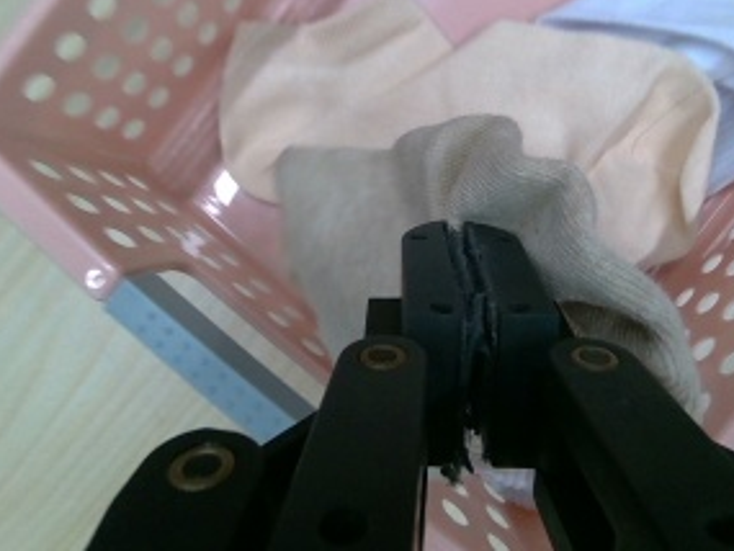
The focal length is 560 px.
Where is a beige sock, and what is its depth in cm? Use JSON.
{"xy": [609, 99], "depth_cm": 19.2}
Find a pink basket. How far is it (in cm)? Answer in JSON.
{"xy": [88, 148], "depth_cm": 19.2}
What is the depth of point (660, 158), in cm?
19.6
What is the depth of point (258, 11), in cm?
21.7
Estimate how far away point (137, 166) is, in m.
0.218
